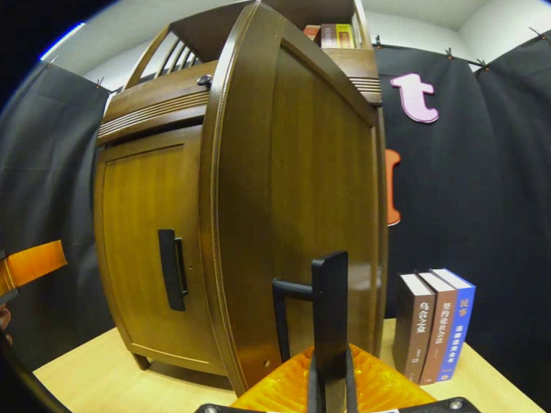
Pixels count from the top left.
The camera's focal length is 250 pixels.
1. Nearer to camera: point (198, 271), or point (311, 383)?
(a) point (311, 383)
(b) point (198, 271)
(a)
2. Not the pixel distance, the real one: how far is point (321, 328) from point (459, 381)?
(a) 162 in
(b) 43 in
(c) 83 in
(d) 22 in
(d)
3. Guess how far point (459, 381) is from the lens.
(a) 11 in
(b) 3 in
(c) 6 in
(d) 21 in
(a)
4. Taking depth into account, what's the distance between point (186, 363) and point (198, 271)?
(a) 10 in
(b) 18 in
(a)
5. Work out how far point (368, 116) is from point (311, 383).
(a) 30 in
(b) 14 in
(b)
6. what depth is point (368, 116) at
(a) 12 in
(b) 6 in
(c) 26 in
(a)
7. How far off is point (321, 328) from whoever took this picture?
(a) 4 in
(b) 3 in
(a)
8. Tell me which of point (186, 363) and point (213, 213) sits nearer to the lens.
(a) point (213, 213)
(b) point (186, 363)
(a)
